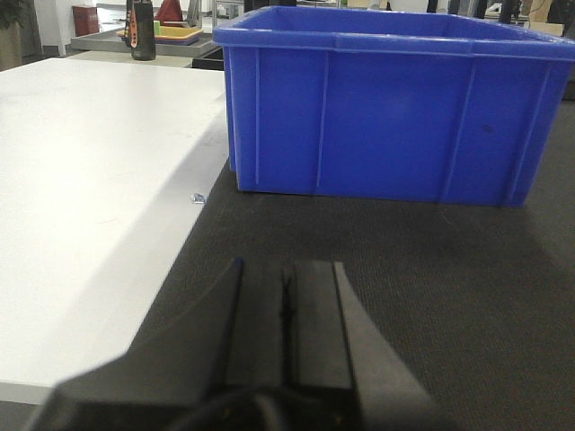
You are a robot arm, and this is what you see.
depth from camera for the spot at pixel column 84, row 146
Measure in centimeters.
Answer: 63.7 centimeters
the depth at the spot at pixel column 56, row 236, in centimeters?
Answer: 42.0 centimeters
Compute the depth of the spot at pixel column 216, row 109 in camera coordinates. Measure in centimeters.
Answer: 81.9 centimeters
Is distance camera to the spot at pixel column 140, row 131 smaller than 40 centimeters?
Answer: no
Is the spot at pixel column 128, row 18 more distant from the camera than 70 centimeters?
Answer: yes
